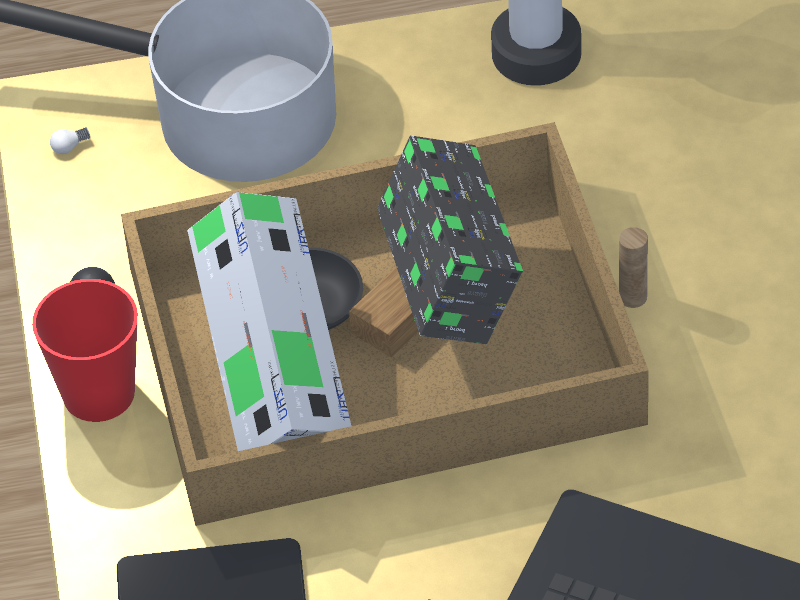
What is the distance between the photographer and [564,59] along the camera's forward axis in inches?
124.81

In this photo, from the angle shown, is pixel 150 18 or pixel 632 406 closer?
pixel 632 406

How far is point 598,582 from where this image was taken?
110.35 inches

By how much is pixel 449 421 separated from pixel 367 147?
0.392m

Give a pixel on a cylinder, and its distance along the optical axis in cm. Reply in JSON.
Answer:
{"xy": [633, 267], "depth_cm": 296.5}

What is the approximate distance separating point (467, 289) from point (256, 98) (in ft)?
1.343

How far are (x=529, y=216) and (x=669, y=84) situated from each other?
0.212 m

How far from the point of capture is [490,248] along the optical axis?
288.9cm

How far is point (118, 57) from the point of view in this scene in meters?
4.304

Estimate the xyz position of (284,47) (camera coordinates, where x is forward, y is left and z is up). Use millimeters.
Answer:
(3214, 110, 240)

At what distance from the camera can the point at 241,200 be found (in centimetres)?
289.5

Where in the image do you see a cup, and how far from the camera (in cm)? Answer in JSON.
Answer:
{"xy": [90, 346], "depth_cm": 297.4}

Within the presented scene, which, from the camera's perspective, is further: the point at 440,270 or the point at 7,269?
the point at 7,269

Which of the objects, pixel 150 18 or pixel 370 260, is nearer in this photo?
pixel 370 260

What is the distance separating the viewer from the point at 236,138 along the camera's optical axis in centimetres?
308.2

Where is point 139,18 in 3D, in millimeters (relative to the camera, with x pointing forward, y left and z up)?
(4348, 335, 362)

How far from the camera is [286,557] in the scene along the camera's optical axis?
283.9cm

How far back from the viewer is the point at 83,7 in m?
4.366

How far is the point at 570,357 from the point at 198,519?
363mm
